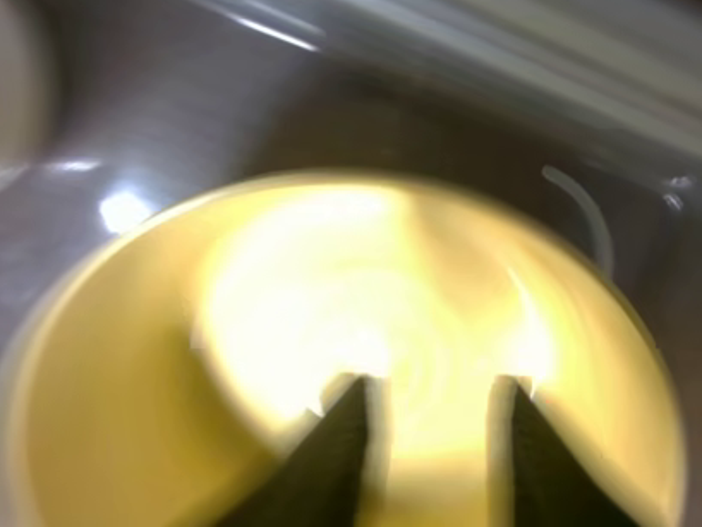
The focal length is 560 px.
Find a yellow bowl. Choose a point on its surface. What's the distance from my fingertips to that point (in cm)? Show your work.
Where the fingertips would meet: pixel (429, 420), depth ~ 9.5 cm
Yellow bowl: pixel (136, 423), depth ~ 13.0 cm
Forward = object depth - fingertip depth = 13.0 - 9.5 = 3.5 cm
Right of the fingertips ~ -6.9 cm
Down from the fingertips ~ 1.4 cm
Total distance = sqrt(forward**2 + right**2 + down**2) = sqrt(3.5**2 + (-6.9)**2 + 1.4**2) = 7.9 cm
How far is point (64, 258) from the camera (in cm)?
13.8
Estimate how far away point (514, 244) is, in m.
0.134
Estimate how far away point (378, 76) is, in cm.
12.9
